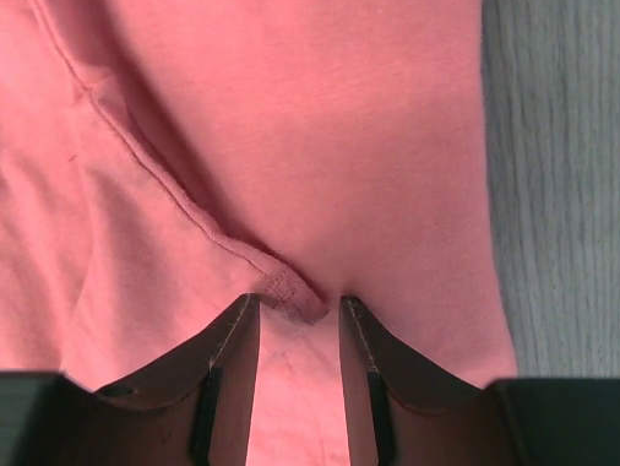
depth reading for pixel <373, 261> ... 15.0 cm
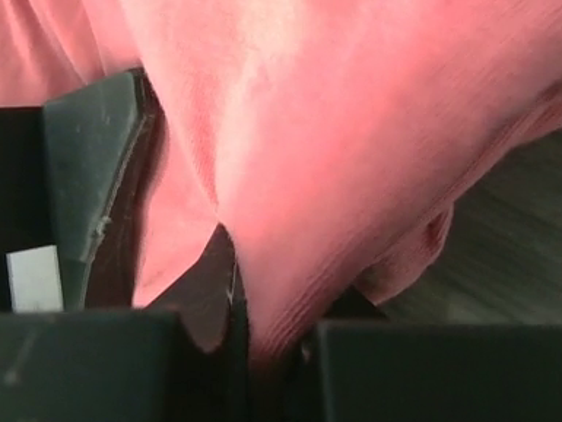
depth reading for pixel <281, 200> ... 10.4 cm
